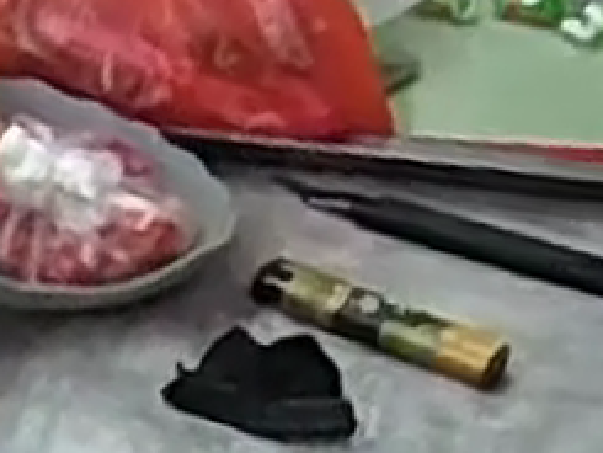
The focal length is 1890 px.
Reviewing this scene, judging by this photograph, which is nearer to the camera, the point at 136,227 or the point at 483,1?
the point at 136,227

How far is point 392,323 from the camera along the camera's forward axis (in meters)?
0.568

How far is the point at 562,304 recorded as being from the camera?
606 mm

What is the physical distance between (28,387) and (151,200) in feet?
0.245

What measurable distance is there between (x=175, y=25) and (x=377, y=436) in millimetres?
175

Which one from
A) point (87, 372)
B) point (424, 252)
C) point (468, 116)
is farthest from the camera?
point (468, 116)

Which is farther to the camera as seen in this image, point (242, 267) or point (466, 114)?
point (466, 114)

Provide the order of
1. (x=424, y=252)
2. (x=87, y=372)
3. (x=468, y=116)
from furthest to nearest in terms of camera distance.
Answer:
(x=468, y=116) → (x=424, y=252) → (x=87, y=372)

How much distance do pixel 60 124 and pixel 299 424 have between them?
150mm

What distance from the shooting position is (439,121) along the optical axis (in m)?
0.730

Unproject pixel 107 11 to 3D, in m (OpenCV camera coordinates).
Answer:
(-0.065, -0.072, 0.630)

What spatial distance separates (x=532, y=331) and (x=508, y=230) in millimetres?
57

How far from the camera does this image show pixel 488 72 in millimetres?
767

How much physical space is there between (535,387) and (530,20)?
0.910ft

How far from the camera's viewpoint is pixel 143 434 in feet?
1.704

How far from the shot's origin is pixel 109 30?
63.0 centimetres

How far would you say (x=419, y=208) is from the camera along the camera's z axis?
0.640 meters

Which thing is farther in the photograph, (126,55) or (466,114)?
(466,114)

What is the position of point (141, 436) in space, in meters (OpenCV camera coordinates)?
(-0.044, 0.058, 0.518)

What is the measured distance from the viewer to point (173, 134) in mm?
631

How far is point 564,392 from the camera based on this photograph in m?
0.566

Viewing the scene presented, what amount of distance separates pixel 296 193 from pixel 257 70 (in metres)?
0.044

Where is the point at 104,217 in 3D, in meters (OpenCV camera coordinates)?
(-0.058, -0.003, 0.560)
